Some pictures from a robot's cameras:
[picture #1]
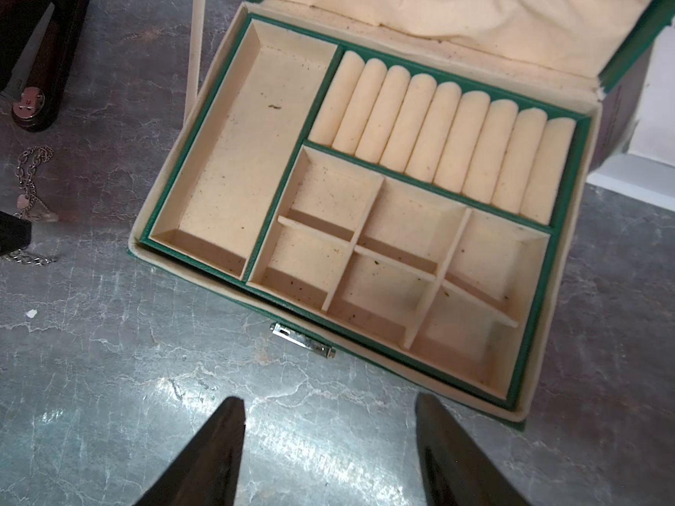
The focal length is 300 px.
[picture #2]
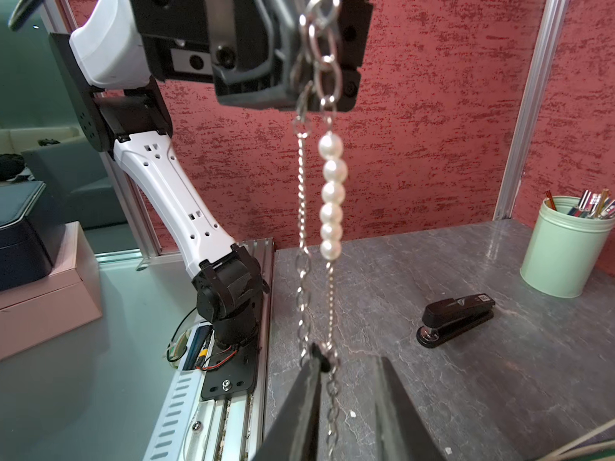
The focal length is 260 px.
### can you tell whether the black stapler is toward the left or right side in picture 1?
left

